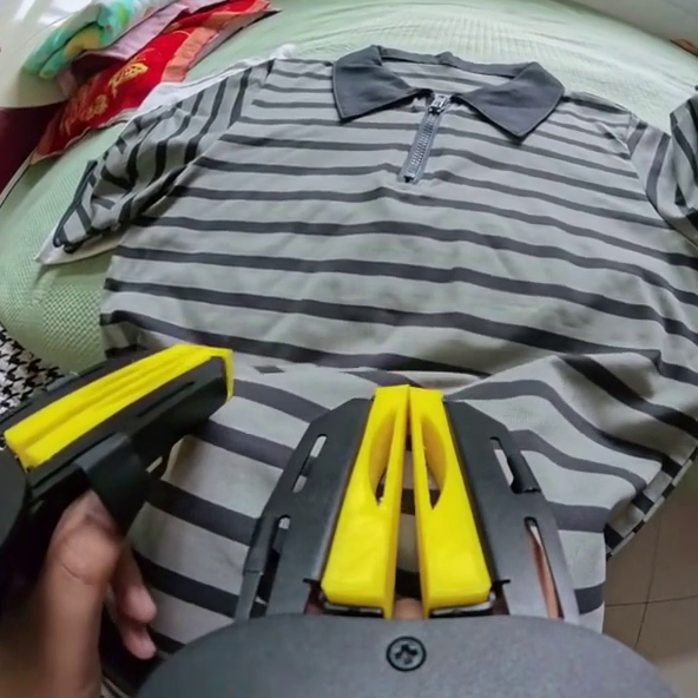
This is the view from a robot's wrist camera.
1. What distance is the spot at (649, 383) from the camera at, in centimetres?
Roughly 16.0 centimetres.
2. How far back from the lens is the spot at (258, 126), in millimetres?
Somewhere near 332 millimetres.
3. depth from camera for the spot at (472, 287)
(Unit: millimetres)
It's 217 millimetres away.
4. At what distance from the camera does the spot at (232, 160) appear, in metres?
It's roughly 0.320 metres from the lens.
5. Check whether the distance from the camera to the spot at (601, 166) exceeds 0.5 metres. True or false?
false
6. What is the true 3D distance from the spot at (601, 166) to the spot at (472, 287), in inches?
Somewhere around 8.6 inches.
